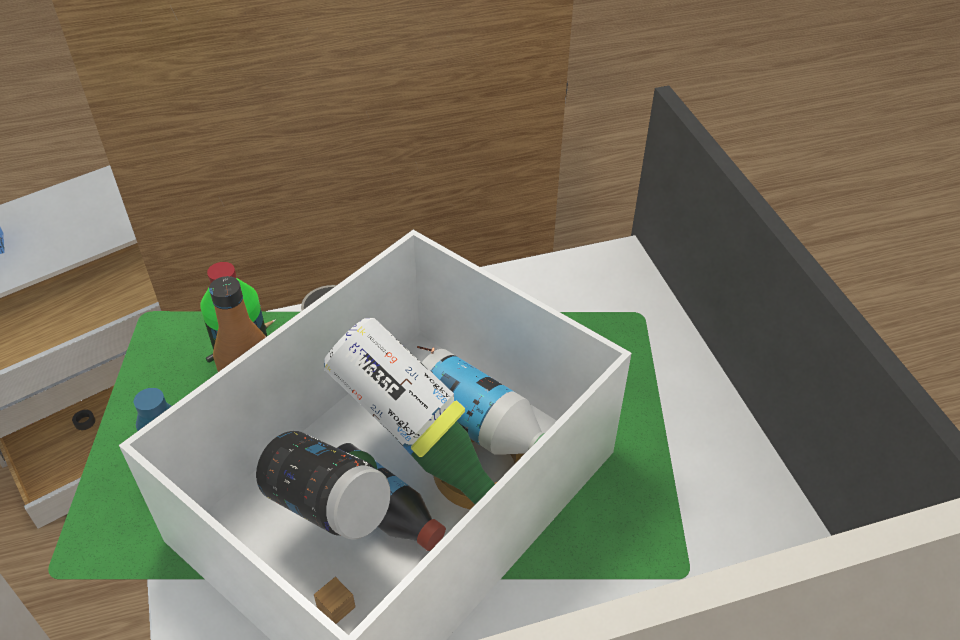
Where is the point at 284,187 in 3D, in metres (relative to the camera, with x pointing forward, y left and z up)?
(1.476, 0.318, 0.215)

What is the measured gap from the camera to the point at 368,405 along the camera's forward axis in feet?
2.888

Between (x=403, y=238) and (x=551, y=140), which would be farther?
(x=551, y=140)

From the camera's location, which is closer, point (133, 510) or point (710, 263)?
point (133, 510)

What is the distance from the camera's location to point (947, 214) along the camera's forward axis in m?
2.809

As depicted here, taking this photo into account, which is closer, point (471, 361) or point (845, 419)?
point (845, 419)

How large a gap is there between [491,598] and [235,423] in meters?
0.320

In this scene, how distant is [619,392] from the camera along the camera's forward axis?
3.119 ft

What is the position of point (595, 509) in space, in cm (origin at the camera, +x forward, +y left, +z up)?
(98.8, -12.6, -20.6)

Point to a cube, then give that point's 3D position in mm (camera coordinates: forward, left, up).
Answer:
[334,600], at (881, 141, -272)

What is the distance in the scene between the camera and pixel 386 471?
3.159 ft

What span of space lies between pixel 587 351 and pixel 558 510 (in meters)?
0.176

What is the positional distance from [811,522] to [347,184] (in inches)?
35.45

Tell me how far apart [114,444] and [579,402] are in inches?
21.60

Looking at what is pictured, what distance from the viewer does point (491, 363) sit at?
109.2 centimetres

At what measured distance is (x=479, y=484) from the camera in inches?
36.97

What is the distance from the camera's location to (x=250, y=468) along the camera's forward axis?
1.009 metres

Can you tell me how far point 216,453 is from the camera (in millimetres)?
947
